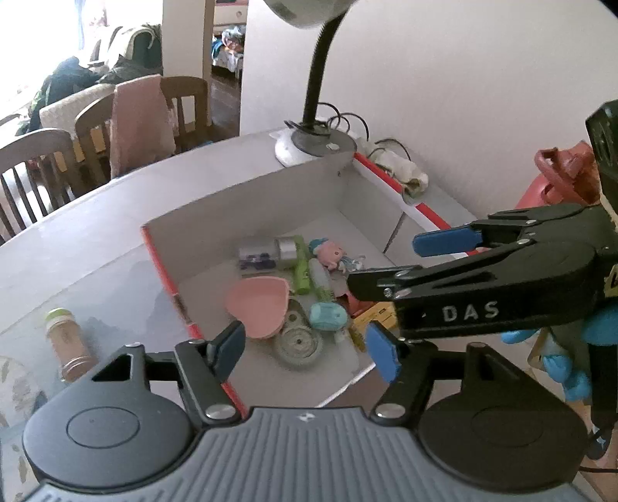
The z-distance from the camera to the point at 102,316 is 28.1 cm.
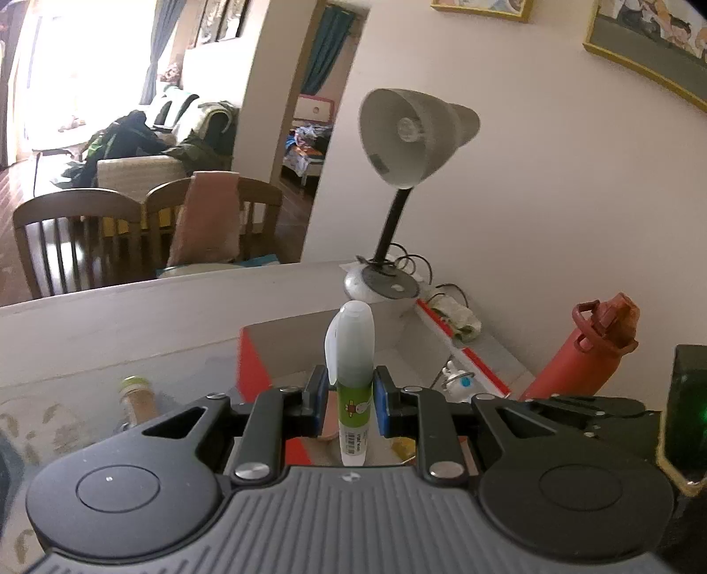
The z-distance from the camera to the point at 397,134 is 42.6 cm.
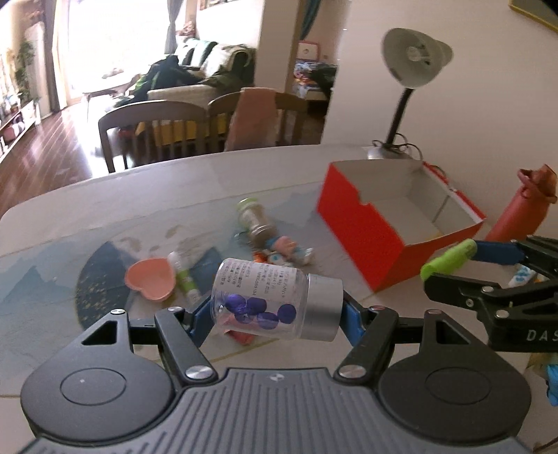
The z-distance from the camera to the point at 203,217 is 45.4 cm.
